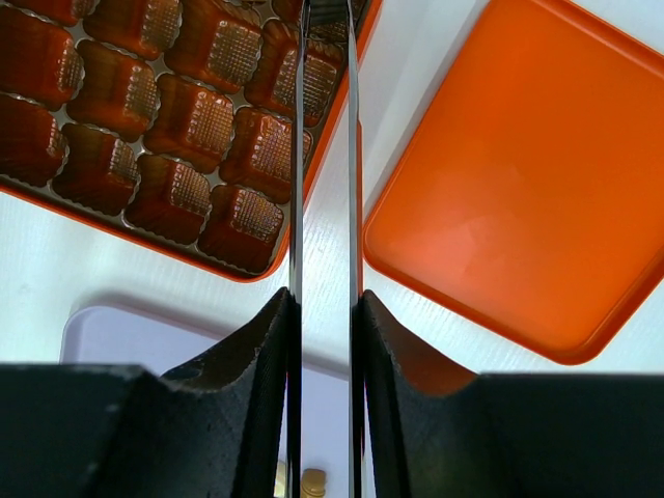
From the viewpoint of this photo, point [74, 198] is 8.9 in away.
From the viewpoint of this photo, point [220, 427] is 2.0 in away.
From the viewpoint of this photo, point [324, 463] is 12.9 in away.
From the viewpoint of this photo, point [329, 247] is 10.9 in away.
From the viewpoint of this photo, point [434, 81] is 9.6 in away.
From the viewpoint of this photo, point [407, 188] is 10.3 in away.
